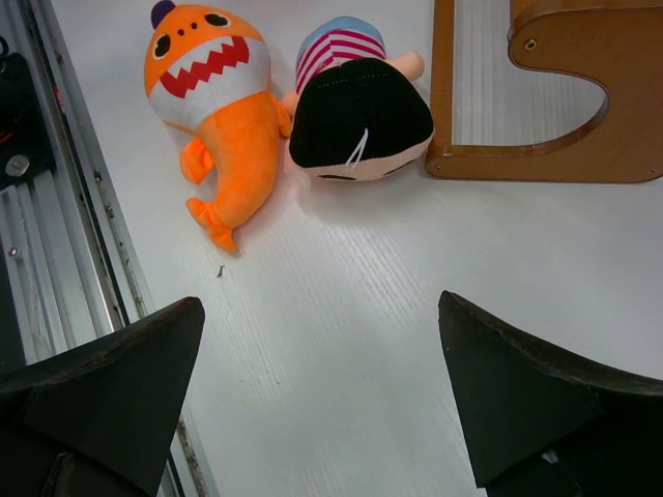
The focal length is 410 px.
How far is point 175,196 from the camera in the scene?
0.417 metres

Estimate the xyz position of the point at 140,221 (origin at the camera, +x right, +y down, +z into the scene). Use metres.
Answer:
(-0.197, -0.031, 0.414)

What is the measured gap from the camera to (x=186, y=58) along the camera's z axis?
1.146ft

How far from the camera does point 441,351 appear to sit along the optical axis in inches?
12.73

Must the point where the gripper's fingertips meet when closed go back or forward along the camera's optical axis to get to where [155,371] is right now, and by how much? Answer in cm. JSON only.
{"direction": "back", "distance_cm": 3.9}

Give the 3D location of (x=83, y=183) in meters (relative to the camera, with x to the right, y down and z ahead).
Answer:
(-0.277, -0.075, 0.448)

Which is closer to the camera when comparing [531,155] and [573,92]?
[531,155]

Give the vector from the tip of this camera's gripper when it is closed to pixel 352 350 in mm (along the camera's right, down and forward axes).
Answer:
(21, 62, 186)

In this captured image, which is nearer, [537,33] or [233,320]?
[537,33]

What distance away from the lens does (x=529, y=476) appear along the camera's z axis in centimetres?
8.1

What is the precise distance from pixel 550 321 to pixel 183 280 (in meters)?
0.318

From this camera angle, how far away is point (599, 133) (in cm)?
28.4

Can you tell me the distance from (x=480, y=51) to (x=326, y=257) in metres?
0.264

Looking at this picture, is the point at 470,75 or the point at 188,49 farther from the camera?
the point at 470,75

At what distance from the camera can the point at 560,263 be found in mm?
330

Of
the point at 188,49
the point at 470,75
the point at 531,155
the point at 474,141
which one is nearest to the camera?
the point at 531,155

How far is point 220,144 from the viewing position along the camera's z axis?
1.174 feet

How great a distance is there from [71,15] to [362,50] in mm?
446

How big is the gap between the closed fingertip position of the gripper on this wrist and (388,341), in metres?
0.198

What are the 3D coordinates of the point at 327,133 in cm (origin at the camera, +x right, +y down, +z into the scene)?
(-0.4, -9.0, 30.9)

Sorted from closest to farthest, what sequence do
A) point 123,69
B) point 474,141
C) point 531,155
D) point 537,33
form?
point 537,33 < point 531,155 < point 474,141 < point 123,69

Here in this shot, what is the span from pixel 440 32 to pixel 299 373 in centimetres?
35.0

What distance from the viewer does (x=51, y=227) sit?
0.432 meters

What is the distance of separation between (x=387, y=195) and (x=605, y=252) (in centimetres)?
18.4

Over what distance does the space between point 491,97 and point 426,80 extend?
0.067m

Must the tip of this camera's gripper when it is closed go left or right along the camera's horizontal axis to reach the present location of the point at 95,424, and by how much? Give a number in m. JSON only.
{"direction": "left", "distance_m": 0.043}

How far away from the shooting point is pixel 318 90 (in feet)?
1.003
